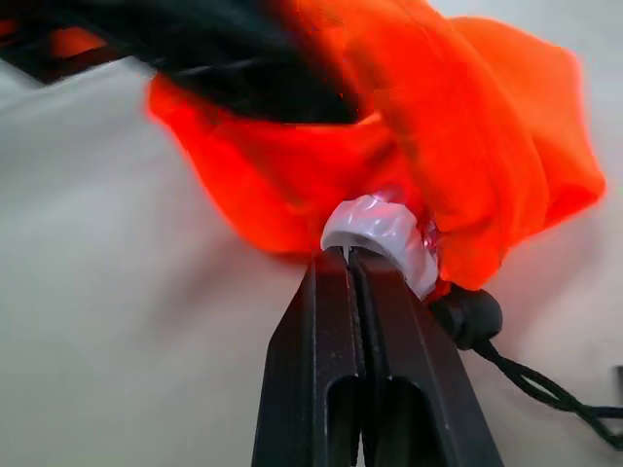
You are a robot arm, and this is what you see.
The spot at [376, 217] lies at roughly 95 millimetres from the camera.
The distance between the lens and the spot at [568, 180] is 108 millimetres.
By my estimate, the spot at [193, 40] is 78 millimetres from the camera.
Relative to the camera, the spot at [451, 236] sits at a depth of 99 millimetres.
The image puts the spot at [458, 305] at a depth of 98 millimetres.
